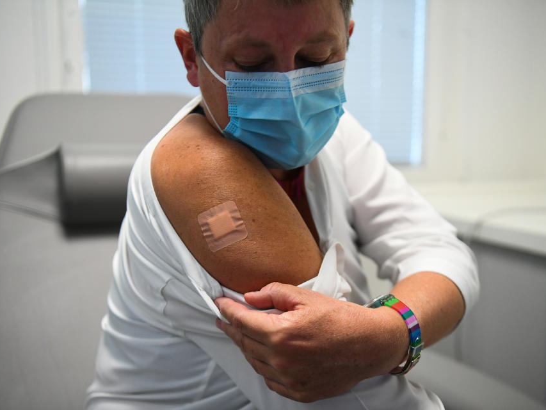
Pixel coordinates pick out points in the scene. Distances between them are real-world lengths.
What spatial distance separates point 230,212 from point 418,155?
6.83 feet

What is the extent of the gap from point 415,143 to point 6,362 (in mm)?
2109

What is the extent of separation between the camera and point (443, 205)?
78.6 inches

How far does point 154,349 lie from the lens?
2.33 ft

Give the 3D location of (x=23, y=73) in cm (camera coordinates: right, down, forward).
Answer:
(-97, -51, 175)

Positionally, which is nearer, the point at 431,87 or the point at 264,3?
the point at 264,3

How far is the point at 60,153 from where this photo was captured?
117cm

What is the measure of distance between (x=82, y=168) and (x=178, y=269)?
659 mm

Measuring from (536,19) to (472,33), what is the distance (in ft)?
1.22

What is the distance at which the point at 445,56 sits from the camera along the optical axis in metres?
2.36

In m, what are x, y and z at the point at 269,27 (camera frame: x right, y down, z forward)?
(-0.01, -0.23, 0.59)

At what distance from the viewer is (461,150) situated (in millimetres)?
2419

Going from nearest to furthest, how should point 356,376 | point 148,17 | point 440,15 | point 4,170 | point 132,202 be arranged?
point 356,376, point 132,202, point 4,170, point 148,17, point 440,15

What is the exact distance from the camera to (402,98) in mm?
2393

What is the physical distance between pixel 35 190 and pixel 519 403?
4.07ft

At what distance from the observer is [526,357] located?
58.7 inches

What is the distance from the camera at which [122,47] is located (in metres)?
1.94

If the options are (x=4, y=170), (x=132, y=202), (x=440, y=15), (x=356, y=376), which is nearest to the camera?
(x=356, y=376)

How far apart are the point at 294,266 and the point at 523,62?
7.83 feet

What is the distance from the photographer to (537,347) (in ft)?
4.77

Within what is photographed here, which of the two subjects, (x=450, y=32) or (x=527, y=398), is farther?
(x=450, y=32)

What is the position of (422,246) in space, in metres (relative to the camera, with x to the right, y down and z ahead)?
(0.30, 0.08, 0.90)

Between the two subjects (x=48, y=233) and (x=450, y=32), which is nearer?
(x=48, y=233)
